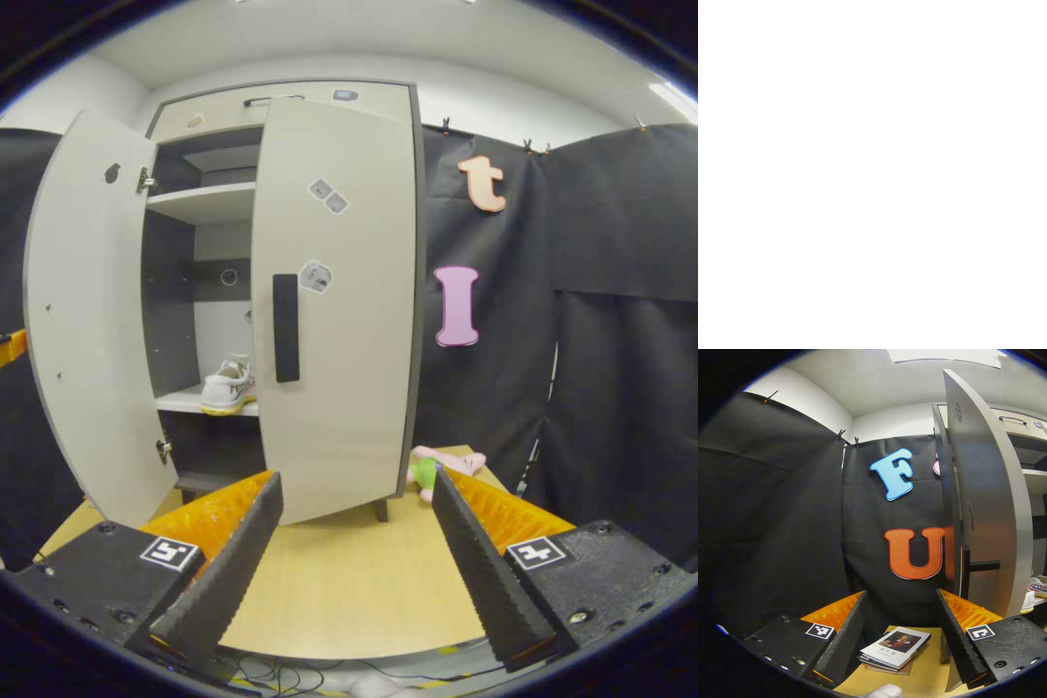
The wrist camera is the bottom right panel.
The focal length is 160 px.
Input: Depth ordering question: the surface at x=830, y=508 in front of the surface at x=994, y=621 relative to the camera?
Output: no
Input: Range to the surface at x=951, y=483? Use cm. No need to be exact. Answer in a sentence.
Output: Looking through the camera, the surface at x=951, y=483 is about 30 centimetres away.
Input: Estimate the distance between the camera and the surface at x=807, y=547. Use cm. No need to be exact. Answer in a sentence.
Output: In camera coordinates, the surface at x=807, y=547 has a depth of 71 centimetres.
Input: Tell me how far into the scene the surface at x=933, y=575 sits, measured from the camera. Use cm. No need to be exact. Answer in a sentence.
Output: Relative to the camera, the surface at x=933, y=575 sits at a depth of 74 centimetres.
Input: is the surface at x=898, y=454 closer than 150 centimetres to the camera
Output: yes
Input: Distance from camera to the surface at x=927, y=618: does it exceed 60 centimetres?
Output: yes
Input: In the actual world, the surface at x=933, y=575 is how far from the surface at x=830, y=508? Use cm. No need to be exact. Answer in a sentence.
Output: A straight line from the surface at x=933, y=575 to the surface at x=830, y=508 would be 70 centimetres long.
